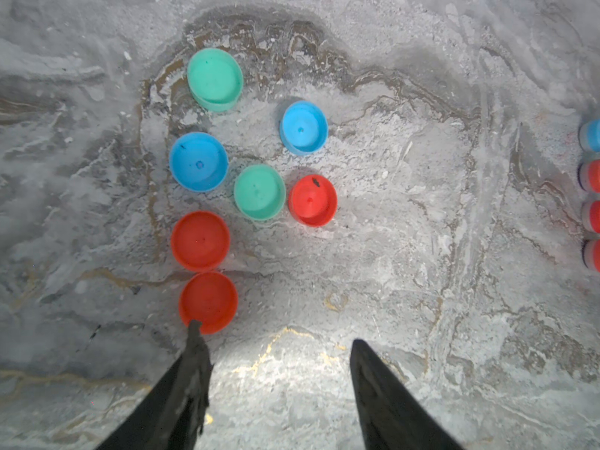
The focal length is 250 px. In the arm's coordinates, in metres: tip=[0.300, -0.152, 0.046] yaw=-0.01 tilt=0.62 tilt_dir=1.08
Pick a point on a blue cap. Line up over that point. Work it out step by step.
Blue cap: at (198, 155)
Where the gripper would land: (257, 322)
Offset right in the image ≈ -0.030 m
Offset up in the image ≈ 0.079 m
Image right, in the arm's axes = (cos(yaw), sin(yaw)) = (cos(-0.01), sin(-0.01)) = (1.000, -0.010)
Image up, in the arm's axes = (-sin(yaw), cos(yaw)) = (0.010, 1.000)
Move = offset right × image right + offset up × image up = -0.030 × (1.000, -0.010) + 0.079 × (0.010, 1.000) = (-0.029, 0.079) m
Target = tip + move = (0.300, -0.152) + (-0.029, 0.079) = (0.271, -0.073) m
Distance to move = √((-0.029)² + 0.079²) = 0.084 m
Lined up before the move (within 0.02 m)? 0.084 ≥ 0.02, so no
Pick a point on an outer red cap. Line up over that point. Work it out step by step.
Outer red cap: at (313, 195)
Where the gripper would land: (257, 322)
Offset right in the image ≈ 0.031 m
Offset up in the image ≈ 0.062 m
Image right, in the arm's axes = (cos(yaw), sin(yaw)) = (cos(-0.01), sin(-0.01)) = (1.000, -0.010)
Image up, in the arm's axes = (-sin(yaw), cos(yaw)) = (0.010, 1.000)
Move = offset right × image right + offset up × image up = 0.031 × (1.000, -0.010) + 0.062 × (0.010, 1.000) = (0.032, 0.062) m
Target = tip + move = (0.300, -0.152) + (0.032, 0.062) = (0.332, -0.090) m
Distance to move = √(0.032² + 0.062²) = 0.070 m
Lined up before the move (within 0.02 m)? 0.070 ≥ 0.02, so no
